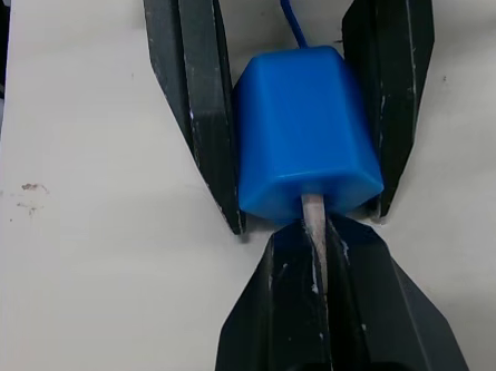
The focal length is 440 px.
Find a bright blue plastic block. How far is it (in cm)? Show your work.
Position in the image: (304, 138)
Edges: (239, 142), (366, 124)
Apparent size = sqrt((366 - 239)^2 + (142 - 124)^2) = 128 px
Real size ≈ 2.7 cm
Depth = focal length * real size / apparent size = 440 * 2.7 / 128 = 9.3 cm
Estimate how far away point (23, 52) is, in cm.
12.7
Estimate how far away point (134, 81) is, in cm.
12.0
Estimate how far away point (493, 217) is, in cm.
9.8
